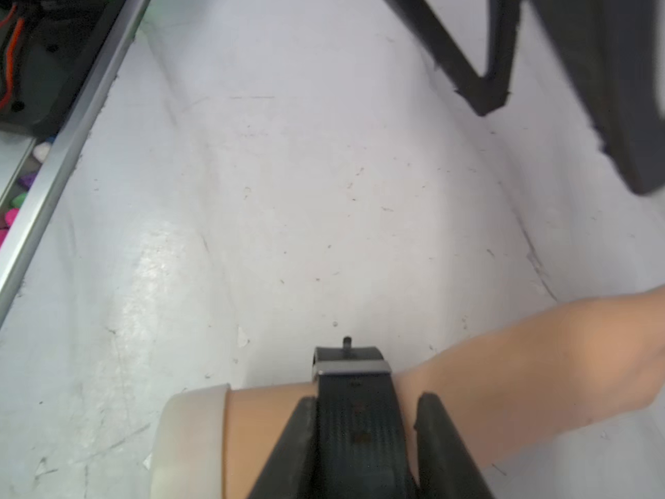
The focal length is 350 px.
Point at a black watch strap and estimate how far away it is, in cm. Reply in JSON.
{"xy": [362, 476], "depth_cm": 6.7}
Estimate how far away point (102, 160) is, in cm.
18.8
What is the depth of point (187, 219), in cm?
18.5
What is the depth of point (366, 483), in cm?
6.6
